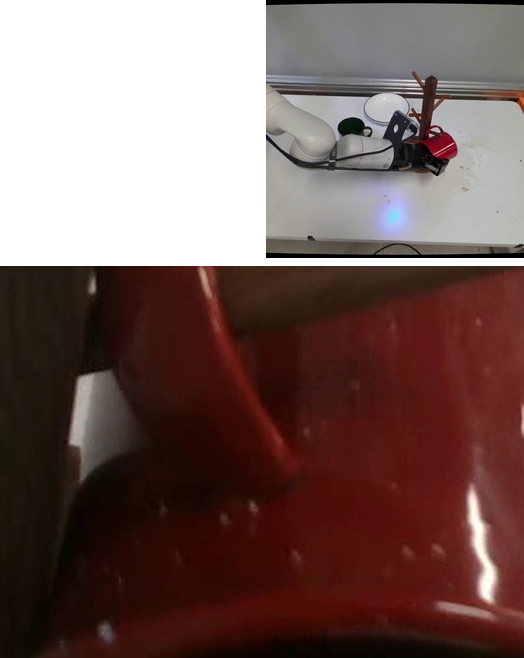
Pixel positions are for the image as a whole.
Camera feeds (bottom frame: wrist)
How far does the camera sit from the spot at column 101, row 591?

12.7 cm.

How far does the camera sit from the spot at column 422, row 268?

12.3 cm.

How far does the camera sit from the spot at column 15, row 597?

15.9 cm.

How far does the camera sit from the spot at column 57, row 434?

13.3 cm.

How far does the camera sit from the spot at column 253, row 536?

11.8 cm.

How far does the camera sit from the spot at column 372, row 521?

11.8 cm.

